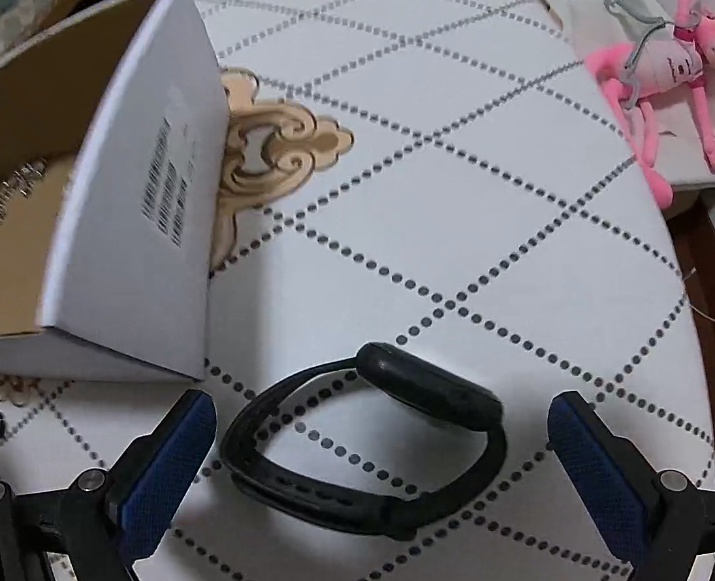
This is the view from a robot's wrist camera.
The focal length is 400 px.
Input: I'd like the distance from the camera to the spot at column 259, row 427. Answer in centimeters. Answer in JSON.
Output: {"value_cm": 11.8}
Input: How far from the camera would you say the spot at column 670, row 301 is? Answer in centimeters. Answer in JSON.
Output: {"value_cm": 11.8}
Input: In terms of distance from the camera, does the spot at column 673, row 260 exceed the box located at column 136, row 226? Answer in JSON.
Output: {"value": true}
